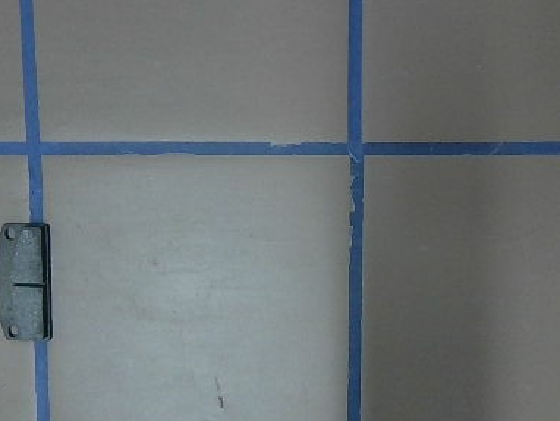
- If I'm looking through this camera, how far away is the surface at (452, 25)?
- 48.1cm
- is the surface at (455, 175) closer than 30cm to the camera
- no
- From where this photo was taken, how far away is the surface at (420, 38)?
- 48.4cm
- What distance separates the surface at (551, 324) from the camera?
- 50.6cm
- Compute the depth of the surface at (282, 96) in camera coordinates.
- 49.4cm
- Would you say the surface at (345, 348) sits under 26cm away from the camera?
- no
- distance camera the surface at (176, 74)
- 49.6cm
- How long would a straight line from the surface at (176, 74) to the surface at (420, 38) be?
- 17.5cm
